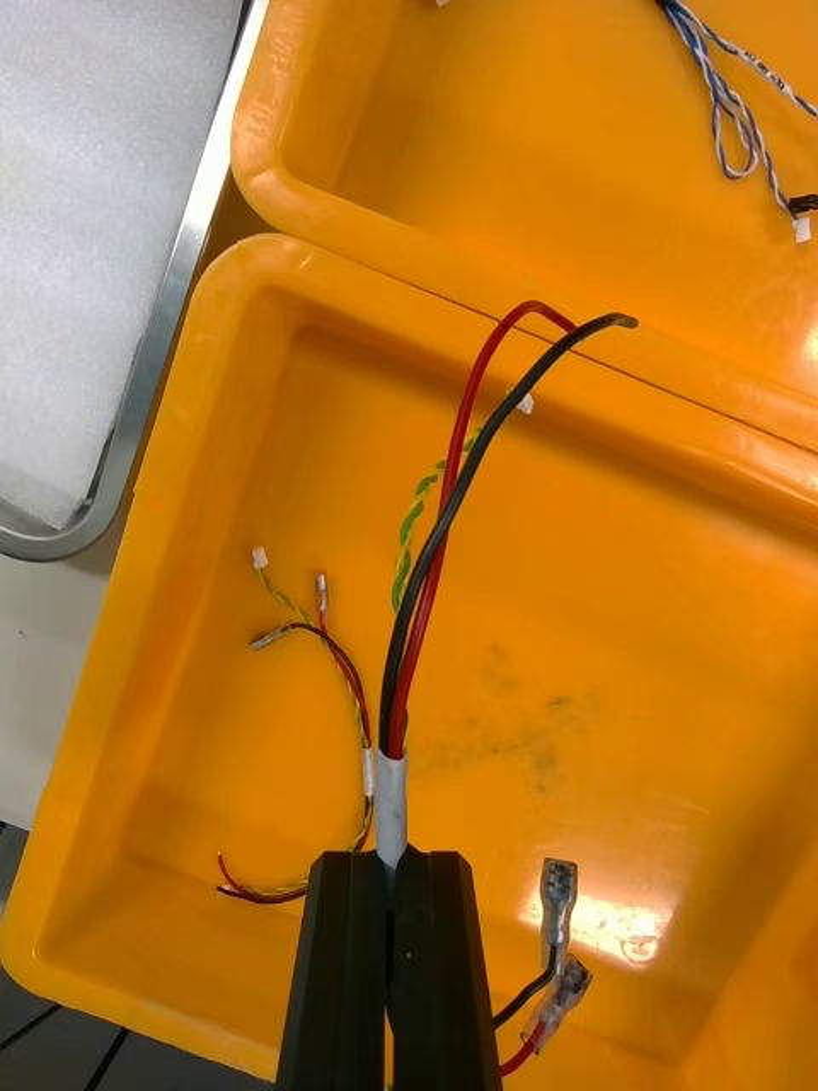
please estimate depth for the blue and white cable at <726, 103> That's 0.241 m.
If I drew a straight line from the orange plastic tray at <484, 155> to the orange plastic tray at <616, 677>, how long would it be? approx 0.218 m
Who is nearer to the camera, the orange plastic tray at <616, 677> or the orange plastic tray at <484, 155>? The orange plastic tray at <484, 155> is in front.
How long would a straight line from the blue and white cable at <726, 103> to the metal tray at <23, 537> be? Just about 0.309 m.
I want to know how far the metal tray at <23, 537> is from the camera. Depth: 0.261 m.
